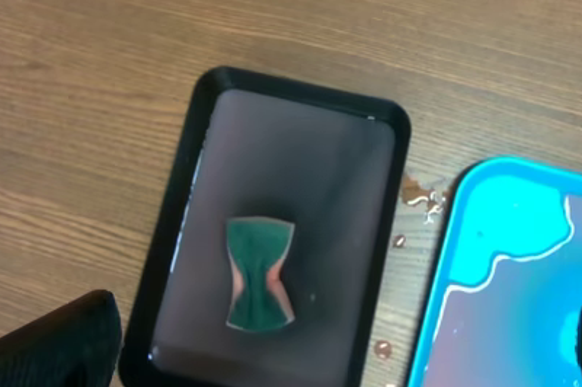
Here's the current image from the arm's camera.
Should the TCP slide left or right to align with the sponge at 258,236?
left

Compute the lateral displacement of the small black tray at 159,383 from the center of the fingertips. [centimetres] Positive means left.
15.7

Camera frame question: should the TCP go up or down to point at the small black tray at 159,383?
down

